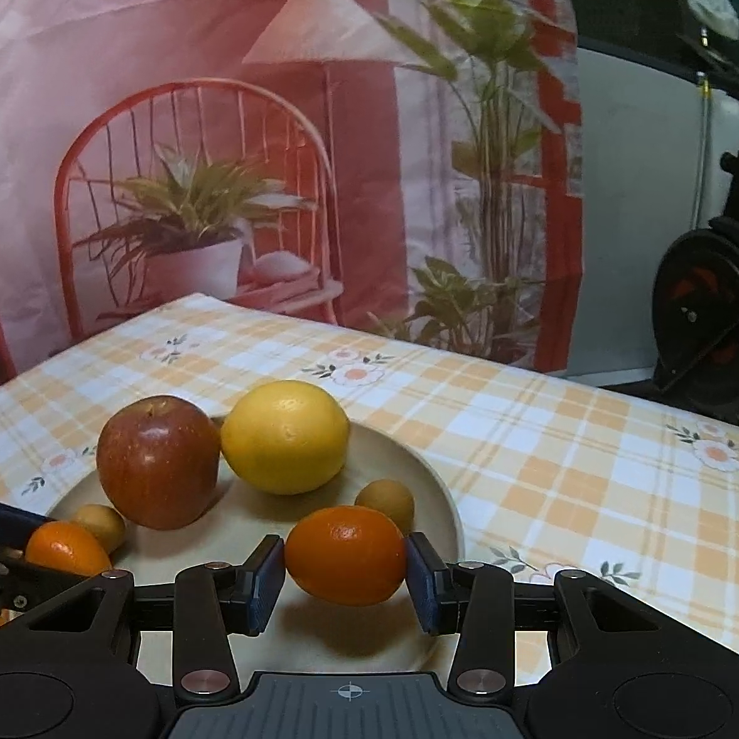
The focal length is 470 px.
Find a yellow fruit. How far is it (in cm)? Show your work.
Location: (392, 498)
Opposite edges: (366, 486), (414, 516)
Size in pixels = √((414 − 366)² + (516 − 486)²) = 57 px
Physical size ≈ 2.4 cm
Depth = focal length × physical size ÷ size in pixels = 470 × 2.4 ÷ 57 = 19.8 cm
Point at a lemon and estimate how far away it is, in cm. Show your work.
Location: (284, 436)
Opposite edges: (221, 437), (348, 437)
Size in pixels = 348 − 221 = 127 px
Physical size ≈ 6.0 cm
Depth = focal length × physical size ÷ size in pixels = 470 × 6.0 ÷ 127 = 22.2 cm
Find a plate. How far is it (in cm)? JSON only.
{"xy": [311, 634], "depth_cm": 16.7}
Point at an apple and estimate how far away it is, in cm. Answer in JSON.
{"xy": [158, 447], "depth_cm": 19.2}
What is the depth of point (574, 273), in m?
0.807
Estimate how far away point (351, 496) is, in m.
0.226
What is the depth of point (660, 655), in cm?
5.4
